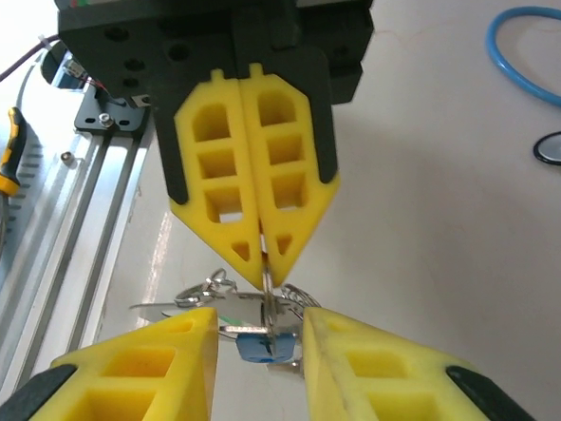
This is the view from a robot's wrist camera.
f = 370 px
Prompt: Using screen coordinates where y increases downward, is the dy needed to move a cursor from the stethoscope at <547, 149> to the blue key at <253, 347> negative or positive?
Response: Positive

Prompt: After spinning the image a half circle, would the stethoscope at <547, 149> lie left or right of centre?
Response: Left

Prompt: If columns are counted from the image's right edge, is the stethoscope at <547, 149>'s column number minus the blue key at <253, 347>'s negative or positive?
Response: Negative

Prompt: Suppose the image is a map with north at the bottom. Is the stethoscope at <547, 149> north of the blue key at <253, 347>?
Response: No

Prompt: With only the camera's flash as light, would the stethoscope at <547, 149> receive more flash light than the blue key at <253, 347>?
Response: No

